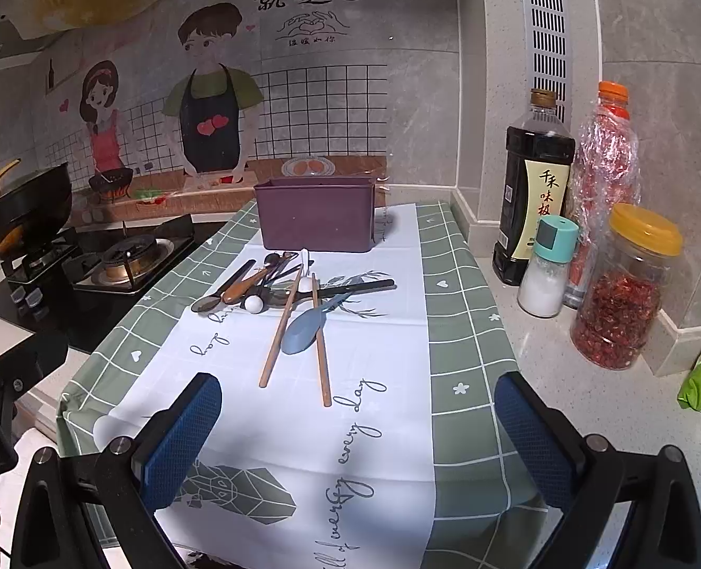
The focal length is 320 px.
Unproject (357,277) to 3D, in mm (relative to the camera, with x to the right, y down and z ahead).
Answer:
(10, -10, 451)

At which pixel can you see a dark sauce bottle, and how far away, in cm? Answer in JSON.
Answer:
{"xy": [533, 192], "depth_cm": 34.2}

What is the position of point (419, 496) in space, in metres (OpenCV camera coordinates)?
(0.044, 0.138, 0.174)

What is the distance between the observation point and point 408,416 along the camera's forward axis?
0.806 ft

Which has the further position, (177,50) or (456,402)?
(177,50)

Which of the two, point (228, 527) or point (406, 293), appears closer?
point (228, 527)

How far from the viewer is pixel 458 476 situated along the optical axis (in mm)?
184

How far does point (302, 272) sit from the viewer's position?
0.468 meters

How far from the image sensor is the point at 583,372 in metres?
0.268

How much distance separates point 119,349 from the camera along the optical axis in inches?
12.08

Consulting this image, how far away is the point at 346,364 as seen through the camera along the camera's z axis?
30.9 centimetres

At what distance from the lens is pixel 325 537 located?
161mm

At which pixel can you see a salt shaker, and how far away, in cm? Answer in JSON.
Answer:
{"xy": [549, 268], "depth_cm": 32.2}

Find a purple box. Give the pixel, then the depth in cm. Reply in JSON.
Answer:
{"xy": [316, 214], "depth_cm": 48.8}

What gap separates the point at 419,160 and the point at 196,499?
0.659 metres

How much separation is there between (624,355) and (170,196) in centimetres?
94.7

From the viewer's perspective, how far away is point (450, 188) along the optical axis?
2.088 ft

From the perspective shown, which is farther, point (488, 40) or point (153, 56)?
point (153, 56)

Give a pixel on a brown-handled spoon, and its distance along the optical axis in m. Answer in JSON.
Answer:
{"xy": [244, 286], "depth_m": 0.423}

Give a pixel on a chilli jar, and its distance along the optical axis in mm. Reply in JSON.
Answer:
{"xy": [623, 292], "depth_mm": 233}

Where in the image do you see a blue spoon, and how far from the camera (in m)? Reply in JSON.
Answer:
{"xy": [302, 329], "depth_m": 0.336}

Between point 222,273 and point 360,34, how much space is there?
0.519 metres

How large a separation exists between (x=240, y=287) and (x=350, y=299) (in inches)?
5.89
